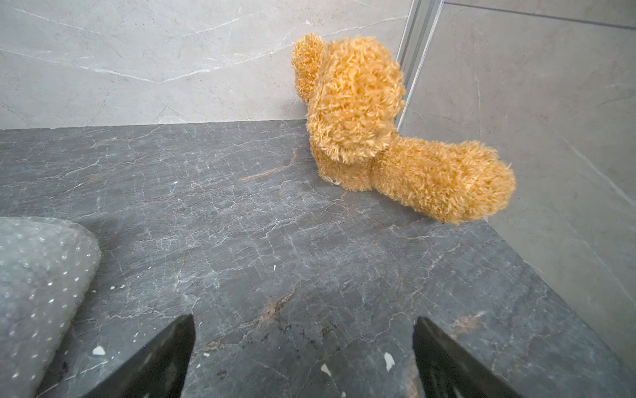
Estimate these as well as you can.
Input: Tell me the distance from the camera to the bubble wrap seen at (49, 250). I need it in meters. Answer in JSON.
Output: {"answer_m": 0.152}
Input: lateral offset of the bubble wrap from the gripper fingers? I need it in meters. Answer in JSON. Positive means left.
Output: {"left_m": 0.178}
